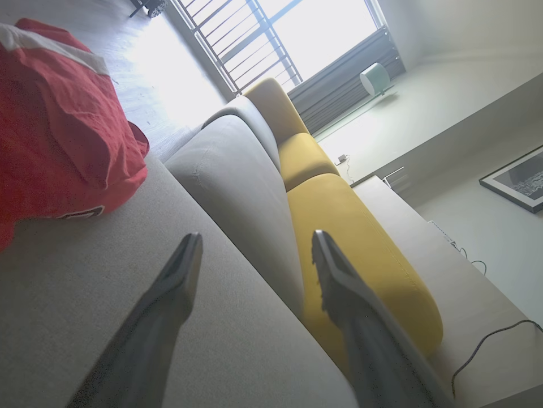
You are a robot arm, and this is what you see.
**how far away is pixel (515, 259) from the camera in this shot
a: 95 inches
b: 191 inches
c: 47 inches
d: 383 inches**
c

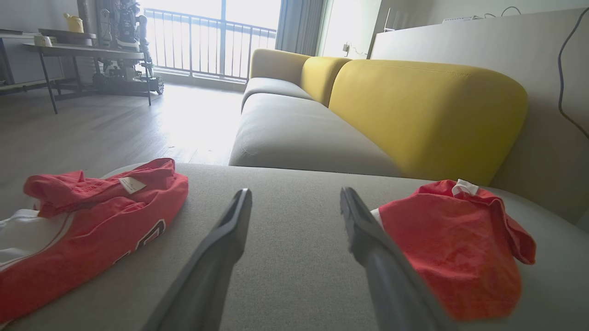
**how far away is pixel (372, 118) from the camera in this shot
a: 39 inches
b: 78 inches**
a

